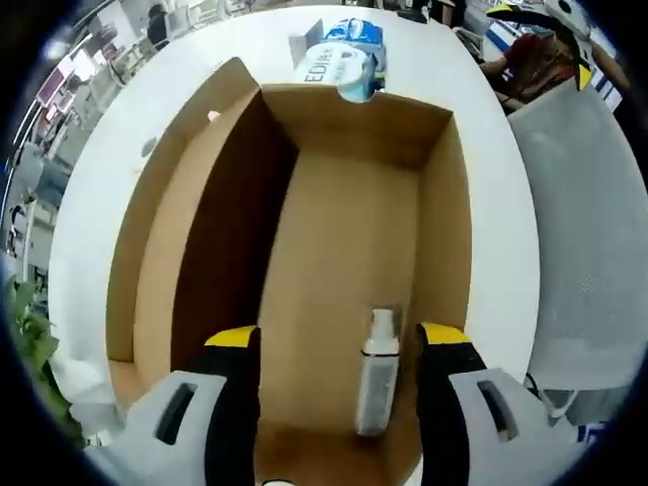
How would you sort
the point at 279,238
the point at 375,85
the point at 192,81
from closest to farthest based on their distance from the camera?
the point at 279,238 < the point at 375,85 < the point at 192,81

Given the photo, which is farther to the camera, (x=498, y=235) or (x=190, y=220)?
(x=498, y=235)

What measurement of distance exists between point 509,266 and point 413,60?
14.86 inches

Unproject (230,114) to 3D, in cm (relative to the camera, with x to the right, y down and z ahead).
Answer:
(-8.1, -9.5, 13.7)

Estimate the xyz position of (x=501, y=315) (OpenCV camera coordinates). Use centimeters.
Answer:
(18.2, 8.7, 16.6)

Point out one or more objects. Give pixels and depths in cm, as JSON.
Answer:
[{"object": "white spray bottle", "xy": [377, 373], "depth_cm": 13.2}, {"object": "open cardboard shoe box", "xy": [446, 192], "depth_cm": 13.9}]

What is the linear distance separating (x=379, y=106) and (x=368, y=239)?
0.111m

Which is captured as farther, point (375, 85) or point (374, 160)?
point (375, 85)

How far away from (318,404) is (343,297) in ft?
0.347

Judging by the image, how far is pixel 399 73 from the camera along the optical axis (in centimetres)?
26.3

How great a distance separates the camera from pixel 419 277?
16.7cm

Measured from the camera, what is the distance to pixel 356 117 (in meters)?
0.153

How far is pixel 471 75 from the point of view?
0.279m

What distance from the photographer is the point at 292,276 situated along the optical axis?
0.180 meters

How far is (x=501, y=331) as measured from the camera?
16.2 centimetres

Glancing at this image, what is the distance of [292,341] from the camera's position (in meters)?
0.164

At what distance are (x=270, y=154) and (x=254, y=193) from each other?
0.042 m

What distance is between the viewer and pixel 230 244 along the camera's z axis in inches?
5.51
